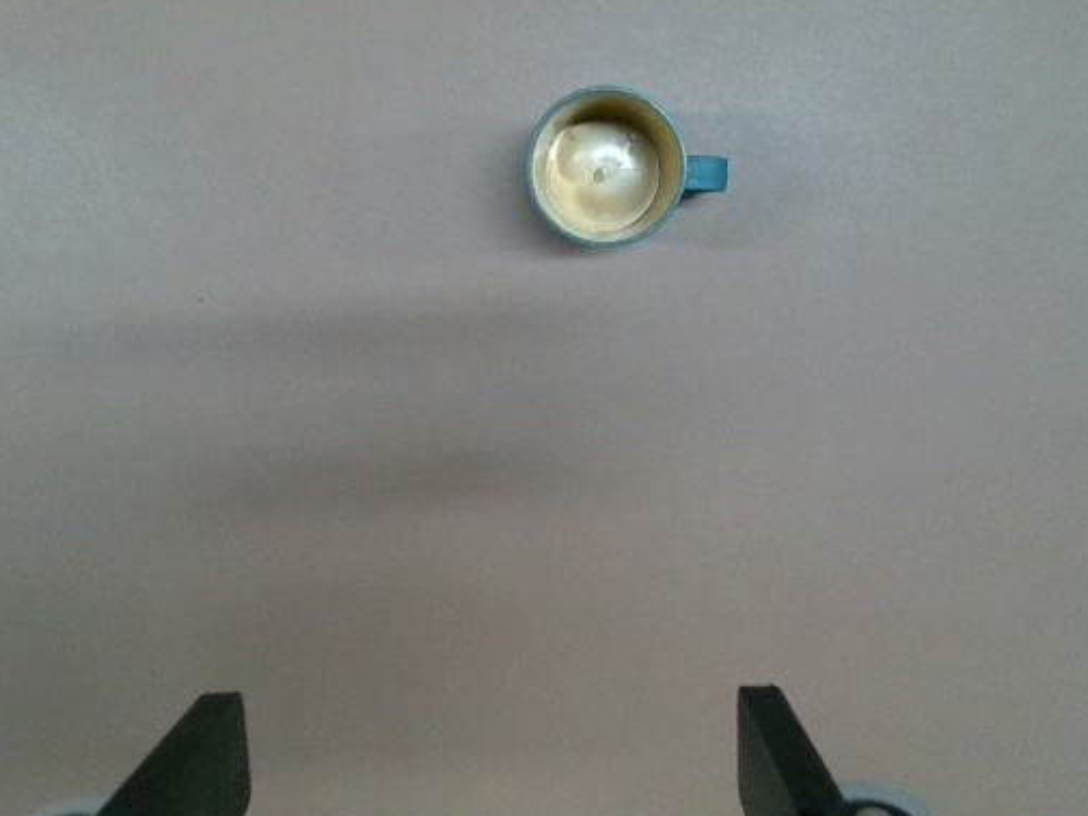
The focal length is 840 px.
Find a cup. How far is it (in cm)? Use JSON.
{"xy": [612, 171], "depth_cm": 51.0}
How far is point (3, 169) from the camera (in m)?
0.541
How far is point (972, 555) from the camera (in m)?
0.568
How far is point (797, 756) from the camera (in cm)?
12.2
